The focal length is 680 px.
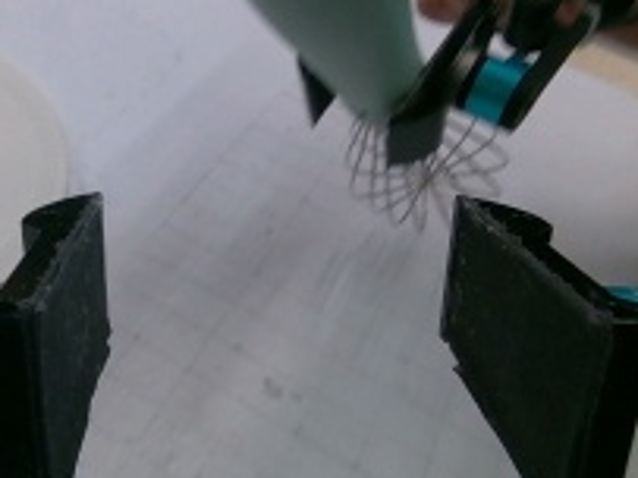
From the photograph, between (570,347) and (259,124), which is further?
(259,124)

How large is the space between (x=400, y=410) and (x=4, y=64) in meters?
0.253

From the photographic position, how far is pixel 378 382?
285 mm

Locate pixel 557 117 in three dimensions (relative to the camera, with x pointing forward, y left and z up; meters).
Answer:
(0.478, -0.155, 0.081)

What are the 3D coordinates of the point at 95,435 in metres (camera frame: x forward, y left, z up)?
(0.229, 0.077, -0.068)

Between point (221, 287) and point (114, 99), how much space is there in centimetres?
13.3

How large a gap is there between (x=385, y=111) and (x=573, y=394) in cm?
9.2

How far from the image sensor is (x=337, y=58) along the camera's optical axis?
0.136 m

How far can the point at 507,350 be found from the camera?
9.3 centimetres

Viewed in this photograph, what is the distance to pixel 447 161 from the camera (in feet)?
1.326

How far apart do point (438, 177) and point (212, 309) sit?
6.59 inches

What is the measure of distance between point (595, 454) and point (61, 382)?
59 mm

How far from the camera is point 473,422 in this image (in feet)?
0.938

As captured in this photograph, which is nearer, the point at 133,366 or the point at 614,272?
the point at 133,366

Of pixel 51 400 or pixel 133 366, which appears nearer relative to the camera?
pixel 51 400

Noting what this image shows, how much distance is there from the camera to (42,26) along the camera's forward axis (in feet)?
1.242

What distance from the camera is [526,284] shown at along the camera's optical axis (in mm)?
88

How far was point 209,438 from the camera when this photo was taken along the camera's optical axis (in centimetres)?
24.3

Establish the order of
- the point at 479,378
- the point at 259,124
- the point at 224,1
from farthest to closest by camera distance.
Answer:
the point at 224,1 > the point at 259,124 > the point at 479,378

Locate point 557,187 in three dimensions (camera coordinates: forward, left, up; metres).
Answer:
(0.419, -0.135, 0.031)

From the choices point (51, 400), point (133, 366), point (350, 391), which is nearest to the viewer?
point (51, 400)

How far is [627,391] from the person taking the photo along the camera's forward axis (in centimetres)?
7.6

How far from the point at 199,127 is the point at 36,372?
301mm
